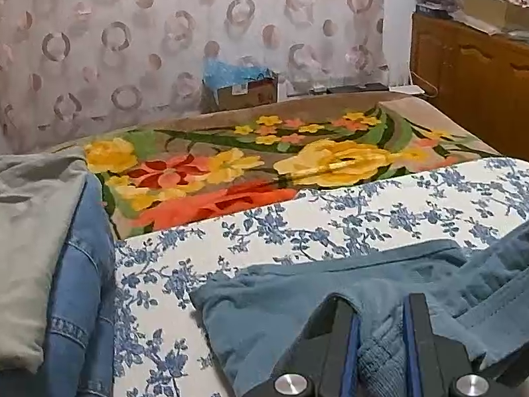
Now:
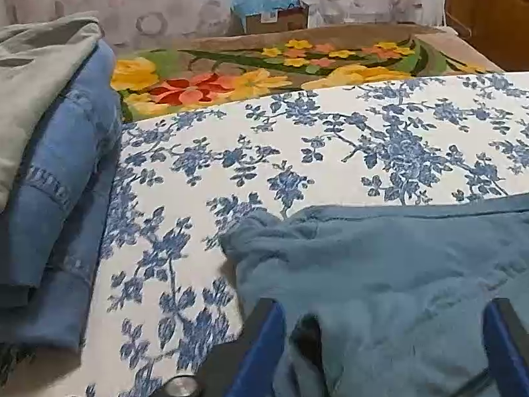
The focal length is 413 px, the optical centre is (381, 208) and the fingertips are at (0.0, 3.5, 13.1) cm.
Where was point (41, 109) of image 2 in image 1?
[53, 263]
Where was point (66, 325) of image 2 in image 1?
out of view
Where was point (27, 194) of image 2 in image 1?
[55, 340]
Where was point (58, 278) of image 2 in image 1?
out of view
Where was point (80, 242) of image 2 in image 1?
[98, 367]
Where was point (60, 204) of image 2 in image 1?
[81, 344]
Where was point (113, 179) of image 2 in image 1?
[113, 302]
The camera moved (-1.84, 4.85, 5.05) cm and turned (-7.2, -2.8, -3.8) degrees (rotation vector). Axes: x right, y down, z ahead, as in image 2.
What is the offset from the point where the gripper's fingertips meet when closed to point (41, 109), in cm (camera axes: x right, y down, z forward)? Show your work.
Match in image 1: (53, 263)
Lens distortion: too large to triangulate
Depth ~ 15.5 cm
Right of the camera ~ -17.7 cm
Down from the camera ~ -5.2 cm
From the fingertips = (right, down, depth) - fingertips = (-17.7, -5.2, 15.5) - (0.0, 3.5, 13.1) = (-17.7, -8.7, 2.4) cm
Would the fingertips close on that exact spot? no
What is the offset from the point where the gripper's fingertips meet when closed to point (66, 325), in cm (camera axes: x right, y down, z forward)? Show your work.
Match in image 1: out of view, so can't triangulate
Depth ~ 15.6 cm
Right of the camera ~ -15.8 cm
Down from the camera ~ 5.9 cm
From the fingertips = (right, down, depth) - fingertips = (-15.8, 5.9, 15.6) - (0.0, 3.5, 13.1) = (-15.8, 2.4, 2.5) cm
Would the fingertips close on that exact spot? no
